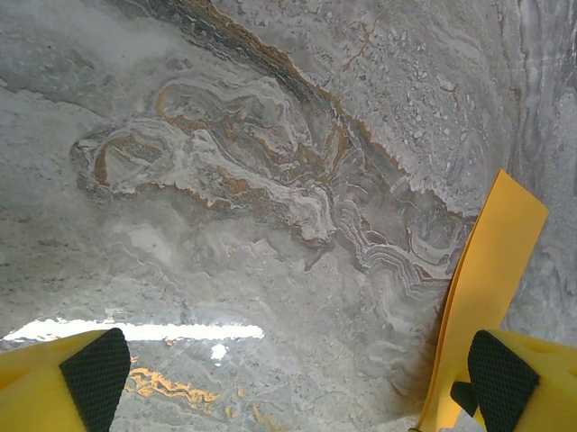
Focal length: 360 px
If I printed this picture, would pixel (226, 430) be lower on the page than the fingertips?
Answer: yes
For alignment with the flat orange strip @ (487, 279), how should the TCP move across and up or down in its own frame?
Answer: right: 5.4 inches, down: 3.0 inches
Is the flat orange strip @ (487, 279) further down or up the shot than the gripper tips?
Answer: up
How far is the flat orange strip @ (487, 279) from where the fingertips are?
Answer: 8.3 inches
